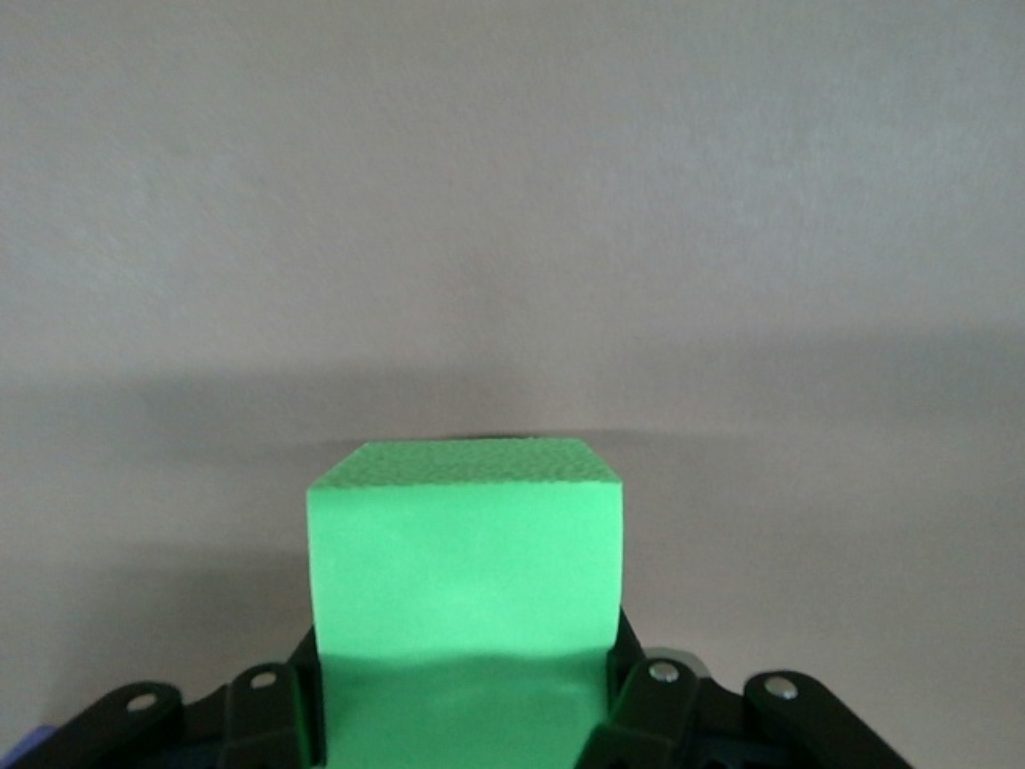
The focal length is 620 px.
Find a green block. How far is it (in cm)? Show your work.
Pixel: (468, 556)
Edges: (314, 603), (619, 603)
Apparent span = 619 - 314 = 305 px
Real span ≈ 5.8 cm
Depth = focal length * real span / apparent span = 620 * 5.8 / 305 = 11.8 cm
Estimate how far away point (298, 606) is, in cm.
22.3
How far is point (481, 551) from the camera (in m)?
0.117
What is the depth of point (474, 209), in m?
0.200
